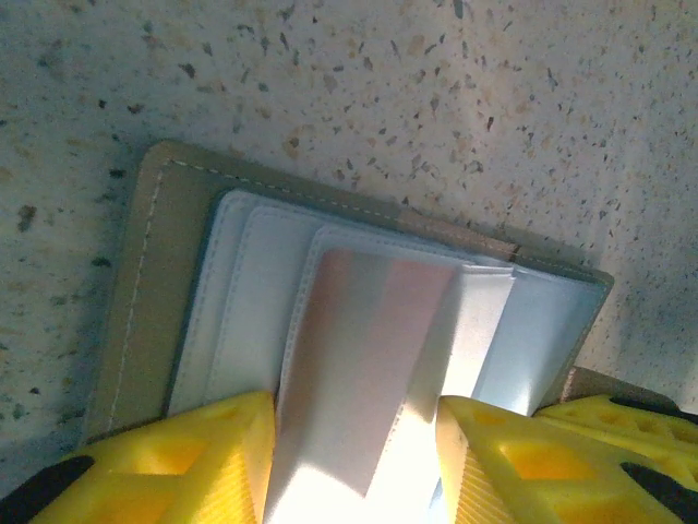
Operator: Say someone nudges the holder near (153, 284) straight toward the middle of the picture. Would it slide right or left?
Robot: right
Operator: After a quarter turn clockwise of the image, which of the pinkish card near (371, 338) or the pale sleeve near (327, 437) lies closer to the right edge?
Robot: the pinkish card
